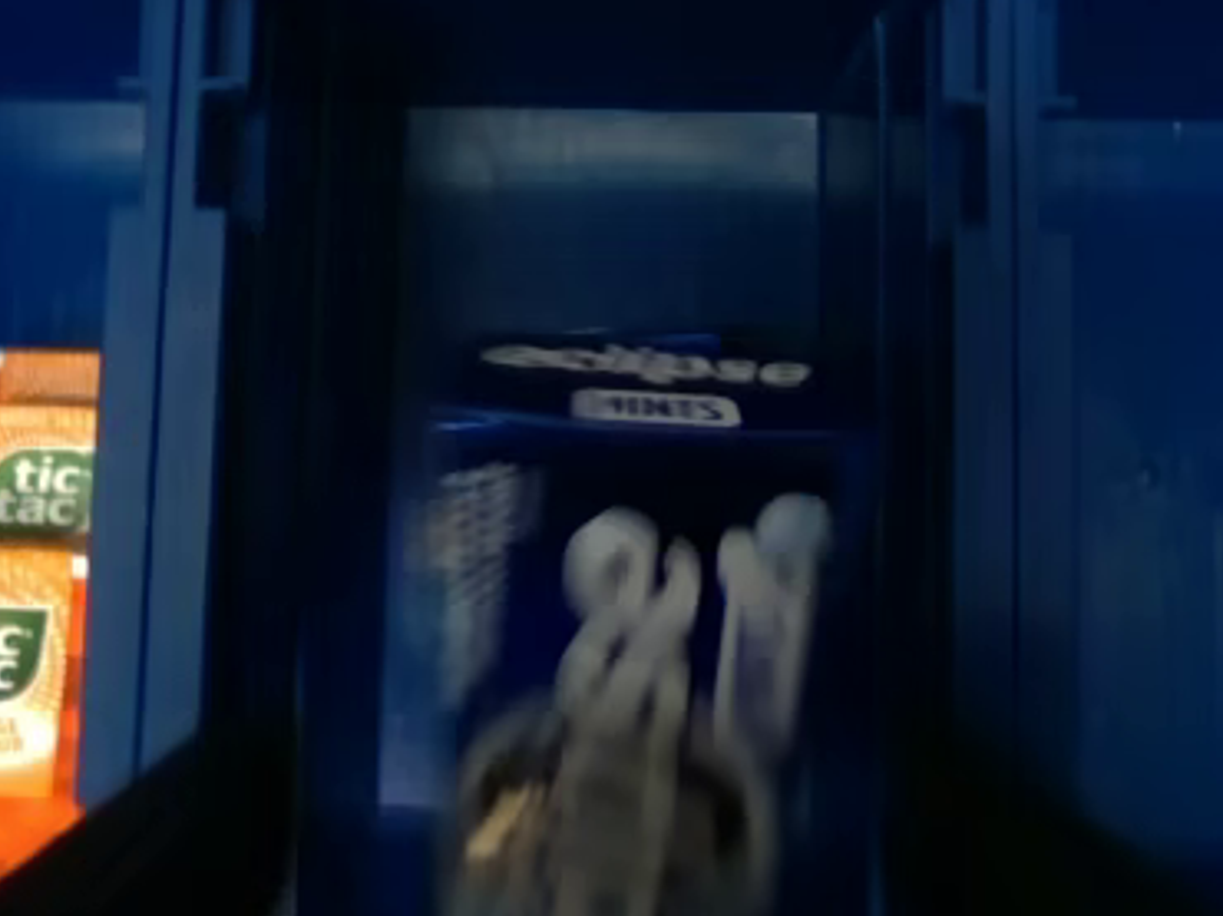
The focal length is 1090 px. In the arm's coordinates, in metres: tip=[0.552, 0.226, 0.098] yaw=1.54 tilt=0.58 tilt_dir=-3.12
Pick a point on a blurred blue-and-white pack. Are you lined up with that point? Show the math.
Blurred blue-and-white pack: pixel (616, 702)
Going straight down, the gripper lands at: (628, 603)
Offset right in the image ≈ -0.002 m
Offset up in the image ≈ -0.015 m
Image right, in the arm's axes = (cos(yaw), sin(yaw)) = (cos(1.54), sin(1.54)) = (0.031, 1.000)
Image up, in the arm's axes = (-sin(yaw), cos(yaw)) = (-1.000, 0.031)
Move = offset right * image right + offset up * image up = -0.002 * (0.031, 1.000) + (-0.015) * (-1.000, 0.031) = (0.015, -0.002) m
New position = tip + move = (0.552, 0.226) + (0.015, -0.002) = (0.567, 0.224) m
Length of the move = sqrt(0.015^2 + (-0.002)^2) = 0.015 m
Lined up (within 0.02 m)? 0.015 < 0.02, so yes
